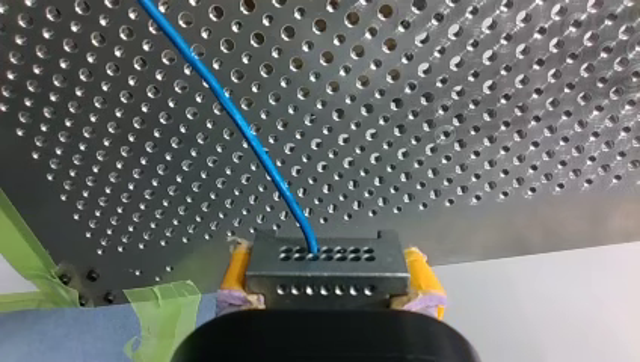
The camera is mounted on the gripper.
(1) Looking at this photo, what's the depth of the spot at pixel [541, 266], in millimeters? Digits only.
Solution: 433
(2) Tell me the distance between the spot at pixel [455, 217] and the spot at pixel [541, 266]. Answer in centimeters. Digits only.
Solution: 14.5
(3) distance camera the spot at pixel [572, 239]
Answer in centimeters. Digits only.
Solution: 35.3
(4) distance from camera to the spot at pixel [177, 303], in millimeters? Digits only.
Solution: 411
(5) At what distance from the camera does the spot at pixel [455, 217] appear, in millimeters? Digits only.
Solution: 348
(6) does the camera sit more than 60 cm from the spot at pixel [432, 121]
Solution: no
